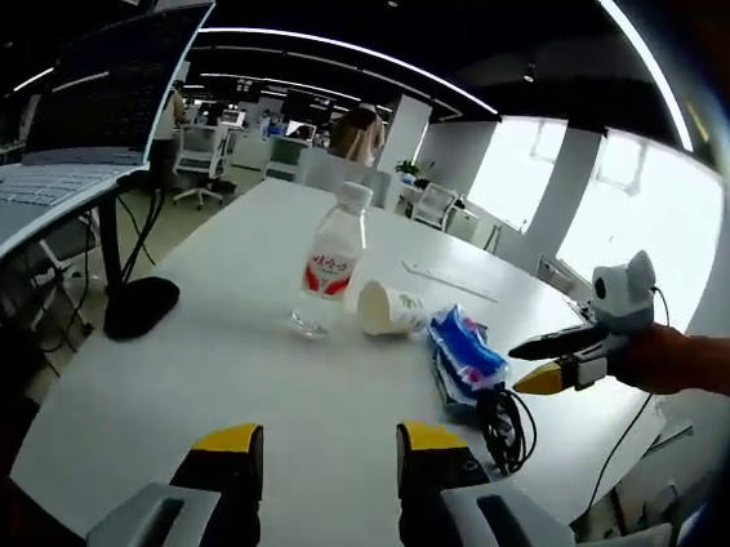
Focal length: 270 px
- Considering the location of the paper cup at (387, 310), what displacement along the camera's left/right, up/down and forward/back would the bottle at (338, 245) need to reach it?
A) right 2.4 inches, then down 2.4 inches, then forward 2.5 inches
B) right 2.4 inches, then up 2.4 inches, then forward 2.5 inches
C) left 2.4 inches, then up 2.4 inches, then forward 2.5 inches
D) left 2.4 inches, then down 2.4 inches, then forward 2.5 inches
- A)
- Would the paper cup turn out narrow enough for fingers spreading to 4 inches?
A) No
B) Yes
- B)
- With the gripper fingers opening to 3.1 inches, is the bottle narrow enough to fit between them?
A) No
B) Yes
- B)
